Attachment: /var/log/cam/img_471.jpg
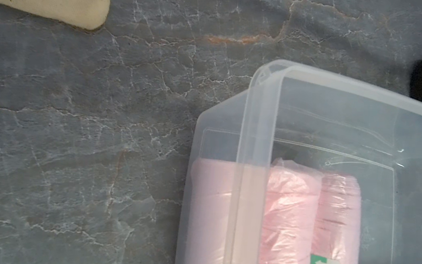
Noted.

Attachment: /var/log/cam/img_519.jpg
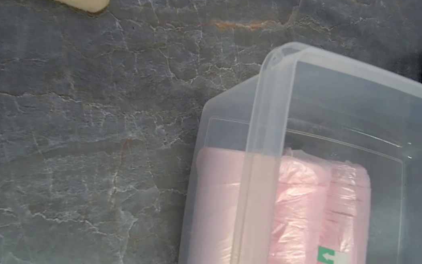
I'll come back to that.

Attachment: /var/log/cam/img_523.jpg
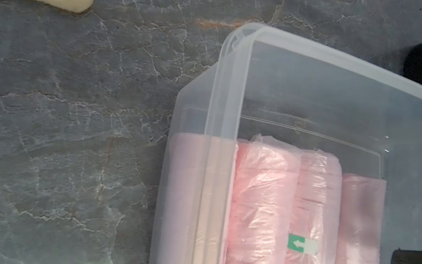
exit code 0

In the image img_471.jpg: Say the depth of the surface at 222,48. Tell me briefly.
About 22.8cm.
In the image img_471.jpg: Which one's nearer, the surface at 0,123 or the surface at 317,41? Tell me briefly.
I'd say the surface at 0,123.
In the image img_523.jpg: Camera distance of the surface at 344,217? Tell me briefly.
22.1cm or so.
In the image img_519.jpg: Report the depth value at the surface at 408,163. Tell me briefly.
33.4cm, roughly.
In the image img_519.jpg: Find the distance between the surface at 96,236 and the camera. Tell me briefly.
About 16.5cm from the camera.
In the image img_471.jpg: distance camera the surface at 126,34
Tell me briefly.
Roughly 18.7cm from the viewpoint.
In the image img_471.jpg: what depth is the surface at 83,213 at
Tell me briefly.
I'd say 16.6cm.
